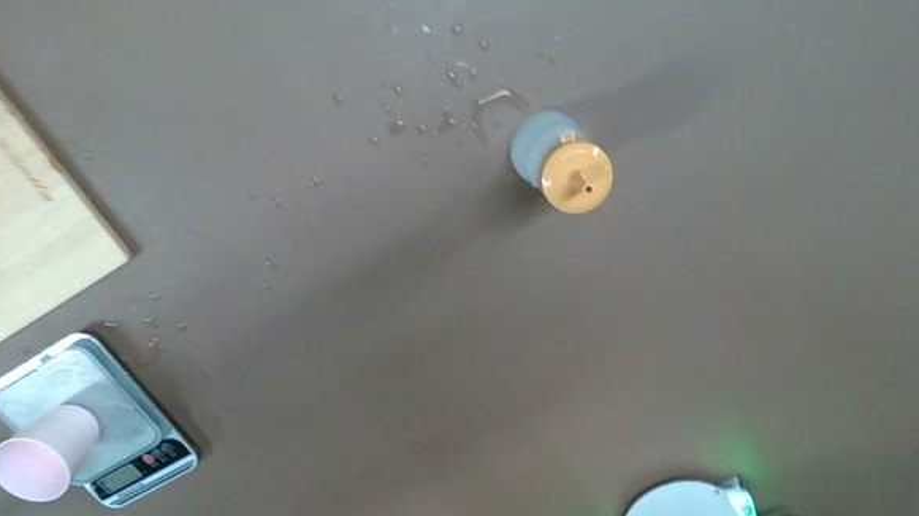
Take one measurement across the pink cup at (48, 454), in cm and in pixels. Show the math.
Physical size ≈ 7.2 cm
Edge pixels: (30, 424), (68, 485)
Size in pixels = sqrt((68 - 30)^2 + (485 - 424)^2) = 72 px
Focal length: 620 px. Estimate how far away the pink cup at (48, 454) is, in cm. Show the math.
Depth = focal length * physical size / size in pixels = 620 * 7.2 / 72 = 62.0 cm
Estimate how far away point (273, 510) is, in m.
0.78
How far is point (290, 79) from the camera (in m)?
0.58
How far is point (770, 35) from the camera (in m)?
0.56
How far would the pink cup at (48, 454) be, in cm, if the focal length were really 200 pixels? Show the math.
Depth = focal length * physical size / size in pixels = 200 * 7.2 / 72 = 20.0 cm
